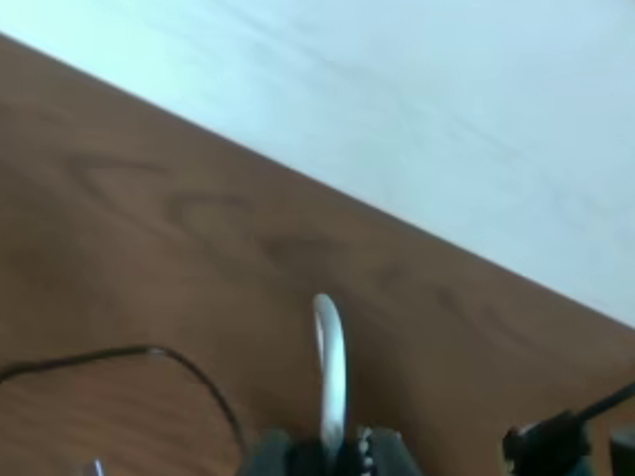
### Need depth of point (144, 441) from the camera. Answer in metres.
Seen from the camera, point (144, 441) lies at a depth of 0.541 m.

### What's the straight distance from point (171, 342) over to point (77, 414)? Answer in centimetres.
Straight-line distance, point (171, 342) to point (77, 414): 9.7 cm.

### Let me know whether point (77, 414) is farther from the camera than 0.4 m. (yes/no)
Yes

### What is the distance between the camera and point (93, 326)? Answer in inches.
The depth of point (93, 326) is 22.0 in.

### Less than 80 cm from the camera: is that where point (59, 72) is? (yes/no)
Yes

